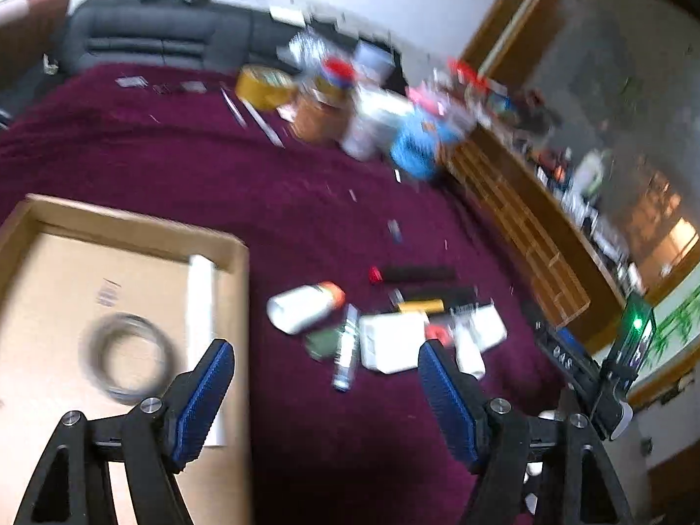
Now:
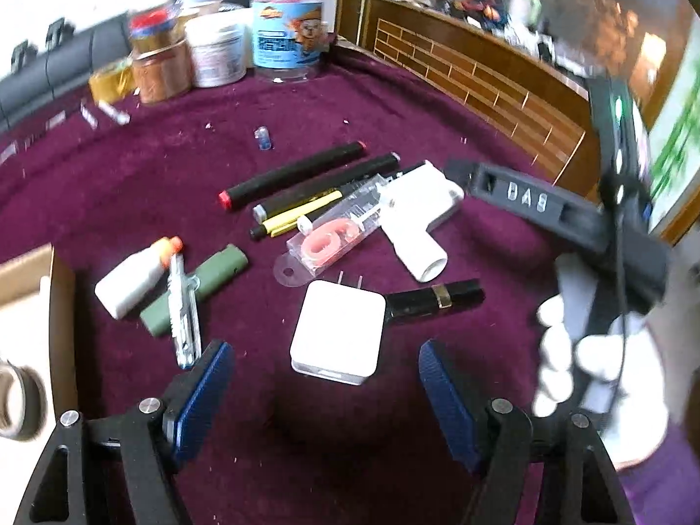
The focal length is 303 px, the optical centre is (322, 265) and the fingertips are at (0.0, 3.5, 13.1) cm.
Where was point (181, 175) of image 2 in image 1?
[333, 229]
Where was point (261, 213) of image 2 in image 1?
[399, 297]
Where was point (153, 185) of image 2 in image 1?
[310, 226]
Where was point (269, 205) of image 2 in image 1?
[402, 292]
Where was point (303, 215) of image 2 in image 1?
[423, 311]
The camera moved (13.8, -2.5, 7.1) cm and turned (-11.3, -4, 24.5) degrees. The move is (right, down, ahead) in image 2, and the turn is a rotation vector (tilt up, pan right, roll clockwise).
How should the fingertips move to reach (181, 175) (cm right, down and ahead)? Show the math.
Match in image 1: (333, 229)
Lens distortion: too large to triangulate
Estimated depth ≈ 25.5 cm
Right of the camera ≈ -13.4 cm
Down from the camera ≈ -8.6 cm
Offset = (right, down, depth) - fingertips = (-13.4, -8.6, 25.5) - (0.0, 3.5, 13.1) = (-13.4, -12.1, 12.4) cm
Is that point where the fingertips would close? no
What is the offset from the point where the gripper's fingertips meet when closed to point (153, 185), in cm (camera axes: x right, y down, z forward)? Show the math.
Match in image 1: (310, 226)
Lens distortion: too large to triangulate
Estimated depth ≈ 24.5 cm
Right of the camera ≈ -15.9 cm
Down from the camera ≈ -7.5 cm
Offset = (right, down, depth) - fingertips = (-15.9, -7.5, 24.5) - (0.0, 3.5, 13.1) = (-15.9, -11.0, 11.4) cm
Is that point where the fingertips would close? no
